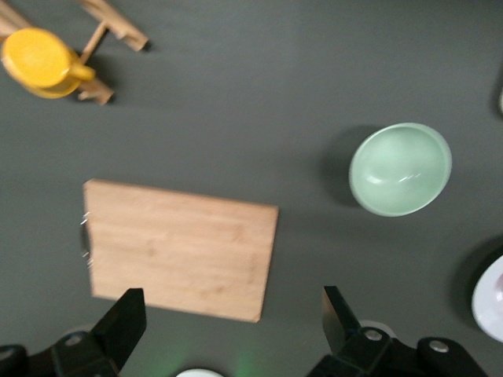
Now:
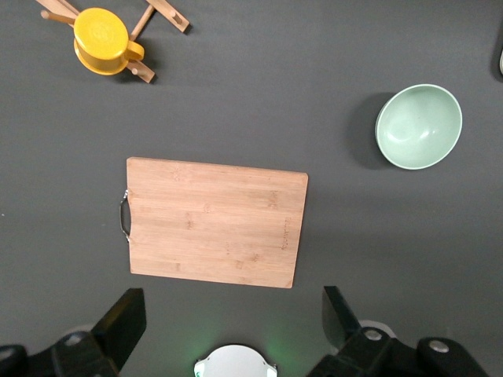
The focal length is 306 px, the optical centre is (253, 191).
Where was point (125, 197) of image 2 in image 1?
[84, 221]
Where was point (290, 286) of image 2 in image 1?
[258, 318]
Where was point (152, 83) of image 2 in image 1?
[109, 104]
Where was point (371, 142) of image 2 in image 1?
[349, 178]
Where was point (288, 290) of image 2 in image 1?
[255, 322]
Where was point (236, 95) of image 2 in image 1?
[200, 120]
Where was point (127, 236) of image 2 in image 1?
[88, 260]
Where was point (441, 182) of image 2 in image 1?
[425, 224]
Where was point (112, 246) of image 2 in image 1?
[75, 267]
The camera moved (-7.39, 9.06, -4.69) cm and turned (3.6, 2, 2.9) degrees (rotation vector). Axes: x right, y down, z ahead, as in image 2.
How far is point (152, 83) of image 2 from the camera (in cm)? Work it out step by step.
In image 1: (109, 104)
Lens distortion: small
Corrected for the turn = (109, 104) rotated by (-3.6, -2, -2.9) degrees = (94, 131)
Parallax in x = 94 - 152 = -58 px
Pixels from centre = 94 - 253 = -159 px
Depth = (focal length * move right - pixels from centre * move ahead) / parallax = (306 * (-7.39) - (-159) * (-4.69)) / (-58) = (-2261.34 - 745.71) / (-58) = -3007.05 / (-58) = 51.8 cm
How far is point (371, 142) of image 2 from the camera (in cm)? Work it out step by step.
In image 1: (349, 178)
Lens distortion: small
Corrected for the turn = (349, 178) rotated by (-3.6, -2, -2.9) degrees = (337, 193)
Parallax in y = 193 - 142 = 51 px
Pixels from centre = 193 - 191 = 2 px
Depth = (focal length * move down - pixels from centre * move ahead) / parallax = (306 * 9.06 - 2 * (-4.69)) / 51 = (2772.36 - (-9.38)) / 51 = 2781.74 / 51 = 54.5 cm
